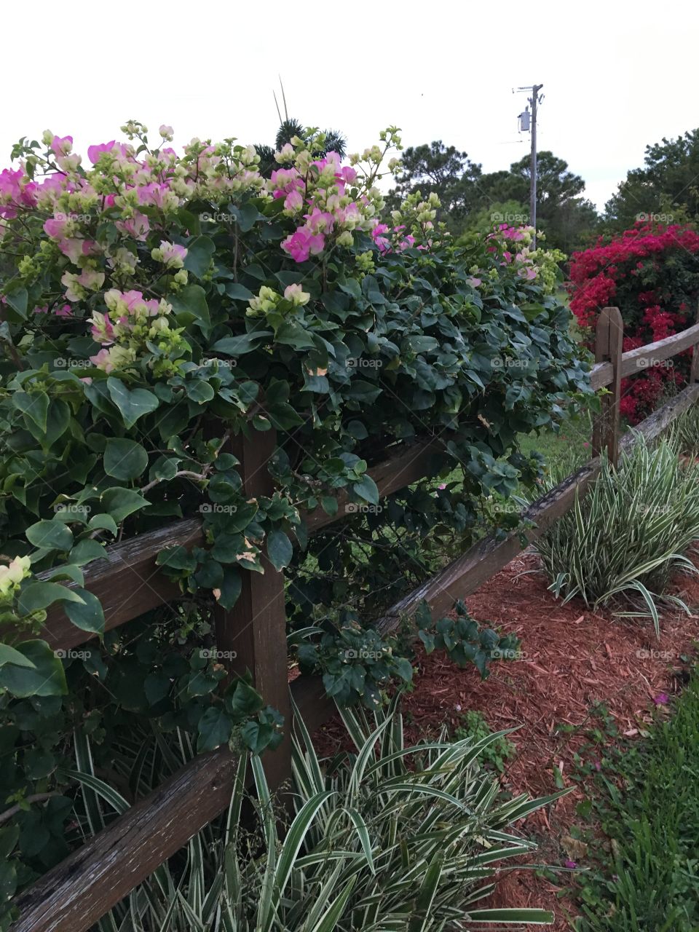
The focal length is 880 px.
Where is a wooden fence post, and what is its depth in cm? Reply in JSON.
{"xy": [259, 612], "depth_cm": 252.3}
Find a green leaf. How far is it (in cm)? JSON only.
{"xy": [44, 596], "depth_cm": 169.0}
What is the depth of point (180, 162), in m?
2.463
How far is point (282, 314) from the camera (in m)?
2.273
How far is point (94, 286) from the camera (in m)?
2.247
